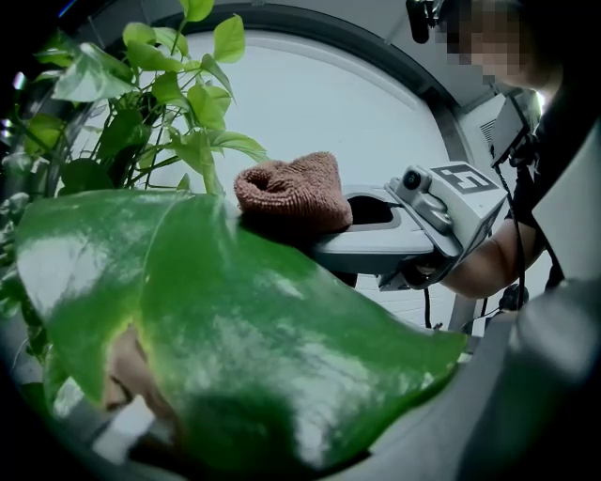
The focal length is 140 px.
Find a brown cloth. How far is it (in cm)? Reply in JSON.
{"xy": [295, 199], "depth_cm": 5.7}
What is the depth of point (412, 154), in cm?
76.4
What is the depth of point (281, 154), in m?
0.55
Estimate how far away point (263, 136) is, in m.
0.54
